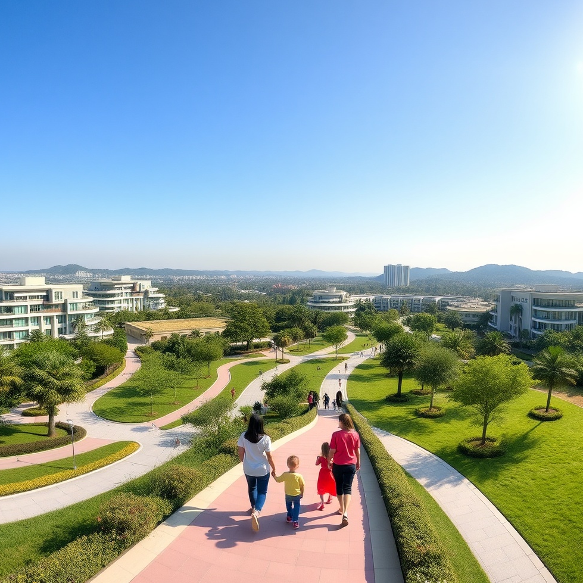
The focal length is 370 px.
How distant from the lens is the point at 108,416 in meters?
24.7

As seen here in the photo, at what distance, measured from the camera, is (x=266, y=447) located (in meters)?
6.26

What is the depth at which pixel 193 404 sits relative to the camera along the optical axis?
27643 mm

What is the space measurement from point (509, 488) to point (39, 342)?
34611mm

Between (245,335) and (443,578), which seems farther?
(245,335)

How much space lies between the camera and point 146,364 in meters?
31.8

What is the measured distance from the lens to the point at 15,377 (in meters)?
20.9

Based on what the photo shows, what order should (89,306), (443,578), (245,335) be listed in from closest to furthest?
(443,578), (245,335), (89,306)

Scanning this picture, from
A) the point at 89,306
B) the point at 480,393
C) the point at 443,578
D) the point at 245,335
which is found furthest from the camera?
the point at 89,306

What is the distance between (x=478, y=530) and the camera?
10.9 m

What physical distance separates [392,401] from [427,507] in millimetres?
15520

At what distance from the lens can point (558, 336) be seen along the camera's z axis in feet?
141

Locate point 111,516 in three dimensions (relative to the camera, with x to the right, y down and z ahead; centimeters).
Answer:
(-316, 396, 651)

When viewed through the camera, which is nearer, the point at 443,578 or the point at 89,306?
the point at 443,578

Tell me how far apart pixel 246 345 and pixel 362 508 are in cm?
4549

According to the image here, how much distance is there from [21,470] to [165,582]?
15613 mm

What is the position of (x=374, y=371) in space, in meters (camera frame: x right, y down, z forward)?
(8.34, 8.11, 37.61)

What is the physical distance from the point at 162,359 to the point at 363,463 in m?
25.4

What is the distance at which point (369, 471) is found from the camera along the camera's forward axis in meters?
10.3

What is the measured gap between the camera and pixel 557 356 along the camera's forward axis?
73.8ft

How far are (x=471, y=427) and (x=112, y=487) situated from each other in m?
18.0

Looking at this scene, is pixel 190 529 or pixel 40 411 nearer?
pixel 190 529

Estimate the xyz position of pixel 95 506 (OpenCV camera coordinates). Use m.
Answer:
(-6.68, 7.34, 12.65)
